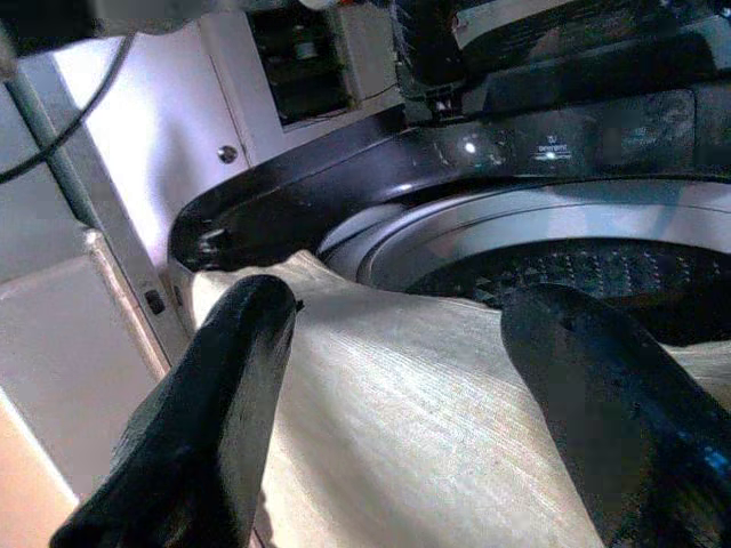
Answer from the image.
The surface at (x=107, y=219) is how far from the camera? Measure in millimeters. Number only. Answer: 508
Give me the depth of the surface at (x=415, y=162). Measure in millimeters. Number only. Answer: 634
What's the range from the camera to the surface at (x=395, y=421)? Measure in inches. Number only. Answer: 6.3
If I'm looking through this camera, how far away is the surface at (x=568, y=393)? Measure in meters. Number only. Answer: 0.081
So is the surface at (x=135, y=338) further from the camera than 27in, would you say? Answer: no
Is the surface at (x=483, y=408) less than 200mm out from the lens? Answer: yes
